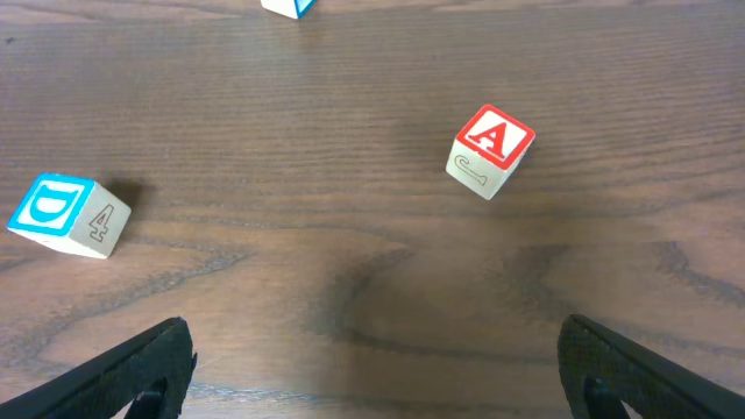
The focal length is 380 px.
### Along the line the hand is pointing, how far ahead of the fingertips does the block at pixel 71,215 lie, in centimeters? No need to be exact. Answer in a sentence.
Only counting the approach direction, the block at pixel 71,215 is forward of the fingertip plane by 8cm.

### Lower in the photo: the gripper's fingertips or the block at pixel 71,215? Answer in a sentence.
In the photo, the gripper's fingertips appear lower than the block at pixel 71,215.

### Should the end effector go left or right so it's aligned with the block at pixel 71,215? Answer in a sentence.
To reach the block at pixel 71,215, the hand has to go left.

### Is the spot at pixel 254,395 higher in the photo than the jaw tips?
No.

